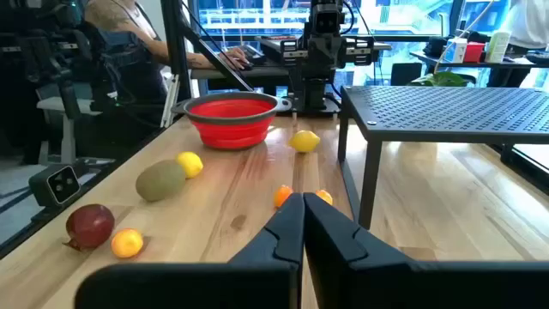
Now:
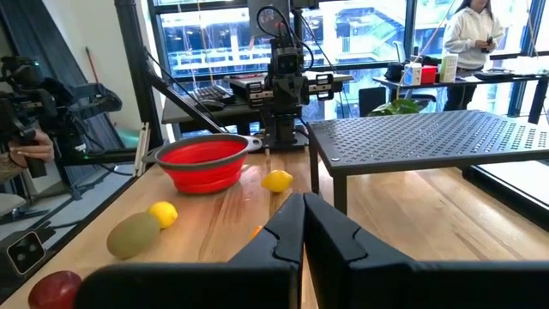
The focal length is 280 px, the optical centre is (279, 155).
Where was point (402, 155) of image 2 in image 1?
[445, 126]
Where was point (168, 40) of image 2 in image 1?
out of view
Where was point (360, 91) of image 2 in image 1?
[394, 65]
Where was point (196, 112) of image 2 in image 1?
[226, 69]
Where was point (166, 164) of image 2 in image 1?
[195, 116]
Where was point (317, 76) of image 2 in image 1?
[357, 39]
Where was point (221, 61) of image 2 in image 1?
[252, 23]
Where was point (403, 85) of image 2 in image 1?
[443, 62]
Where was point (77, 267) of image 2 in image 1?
[109, 203]
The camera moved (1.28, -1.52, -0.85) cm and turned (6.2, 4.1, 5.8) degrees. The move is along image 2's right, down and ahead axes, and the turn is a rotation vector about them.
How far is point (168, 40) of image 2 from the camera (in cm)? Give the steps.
Same point in image 1: out of view, so can't triangulate
Depth by eye ~ 359.1 cm
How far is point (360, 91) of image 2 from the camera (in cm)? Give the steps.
Same point in image 1: (394, 65)
Lens distortion: small
Corrected for the turn = (394, 65) rotated by (-6.2, -4.1, -5.8) degrees = (361, 90)
Disparity in x = 361 - 360 = 1 px, too small to triangulate
Depth by eye ~ 357.2 cm
